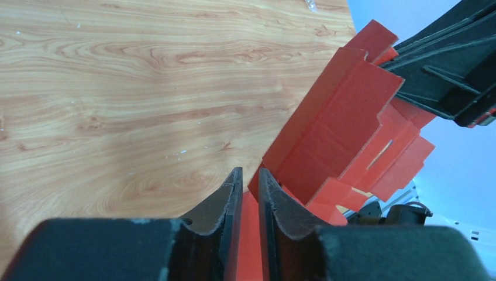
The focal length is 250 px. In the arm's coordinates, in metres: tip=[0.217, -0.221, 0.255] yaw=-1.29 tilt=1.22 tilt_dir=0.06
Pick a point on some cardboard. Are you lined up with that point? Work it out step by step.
Cardboard: pixel (339, 129)
Going straight down, the gripper lands at: (156, 194)
Offset right in the image: about 0.024 m
Offset up in the image: about 0.018 m
Image right, in the arm's axes = (cos(yaw), sin(yaw)) = (cos(-1.29), sin(-1.29)) = (0.277, -0.961)
Image up, in the arm's axes = (-sin(yaw), cos(yaw)) = (0.961, 0.277)
Move = offset right * image right + offset up * image up = 0.024 * (0.277, -0.961) + 0.018 * (0.961, 0.277) = (0.024, -0.018) m
Target = tip + move = (0.217, -0.221) + (0.024, -0.018) = (0.241, -0.239) m
Length of the move = sqrt(0.024^2 + (-0.018)^2) = 0.030 m
Lined up (within 0.02 m)? 0.030 >= 0.02, so no
